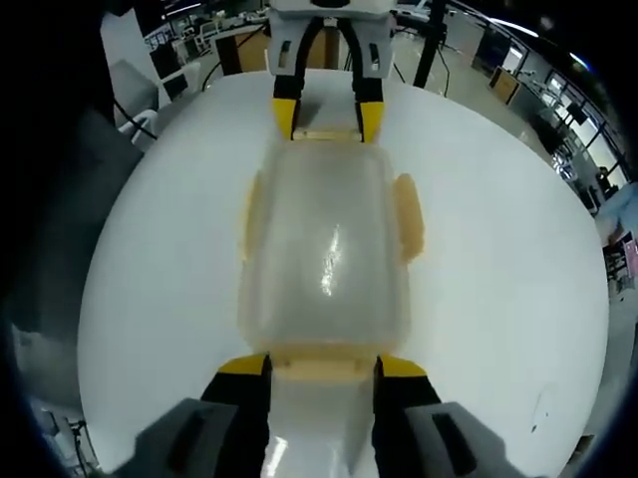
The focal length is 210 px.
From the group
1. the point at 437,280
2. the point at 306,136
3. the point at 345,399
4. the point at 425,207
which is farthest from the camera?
the point at 306,136

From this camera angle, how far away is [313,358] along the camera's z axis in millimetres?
118

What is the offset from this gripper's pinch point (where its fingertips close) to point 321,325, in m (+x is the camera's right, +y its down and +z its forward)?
(-0.011, -0.011, 0.003)

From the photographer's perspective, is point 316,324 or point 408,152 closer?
point 316,324

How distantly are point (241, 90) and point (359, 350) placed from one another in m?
0.379

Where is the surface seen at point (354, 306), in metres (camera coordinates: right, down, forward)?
(0.022, 0.033, 0.136)

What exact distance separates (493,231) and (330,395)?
0.694ft

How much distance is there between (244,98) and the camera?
0.228 meters

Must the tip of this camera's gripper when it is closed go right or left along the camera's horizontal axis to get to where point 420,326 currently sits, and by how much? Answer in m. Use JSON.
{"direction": "right", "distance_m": 0.060}

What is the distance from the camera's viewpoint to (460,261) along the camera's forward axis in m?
0.149

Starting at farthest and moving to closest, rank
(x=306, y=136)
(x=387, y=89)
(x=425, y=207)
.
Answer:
1. (x=387, y=89)
2. (x=306, y=136)
3. (x=425, y=207)

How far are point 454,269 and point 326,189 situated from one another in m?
0.124

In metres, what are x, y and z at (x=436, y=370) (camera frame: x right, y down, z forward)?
(0.085, 0.085, 0.121)

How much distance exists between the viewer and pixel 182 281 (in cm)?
14.2

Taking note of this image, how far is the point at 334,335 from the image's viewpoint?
128 mm

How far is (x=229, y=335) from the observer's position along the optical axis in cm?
13.0

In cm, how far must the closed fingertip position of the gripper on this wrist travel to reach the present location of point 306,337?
2.1

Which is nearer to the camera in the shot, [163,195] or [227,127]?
[163,195]

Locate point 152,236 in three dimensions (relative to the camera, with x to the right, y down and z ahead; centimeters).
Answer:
(-16.3, -1.9, 15.5)

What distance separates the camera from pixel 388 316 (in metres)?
0.134

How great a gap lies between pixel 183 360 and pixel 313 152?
21.1 cm

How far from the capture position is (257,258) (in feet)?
0.485

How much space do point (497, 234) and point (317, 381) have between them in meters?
0.216

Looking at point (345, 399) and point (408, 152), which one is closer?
point (345, 399)

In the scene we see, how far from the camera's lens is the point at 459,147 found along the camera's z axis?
19.8 centimetres

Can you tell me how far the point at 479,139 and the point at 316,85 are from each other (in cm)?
26.2

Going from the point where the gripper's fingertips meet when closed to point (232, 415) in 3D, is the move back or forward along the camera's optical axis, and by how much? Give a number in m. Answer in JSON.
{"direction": "back", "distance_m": 0.077}
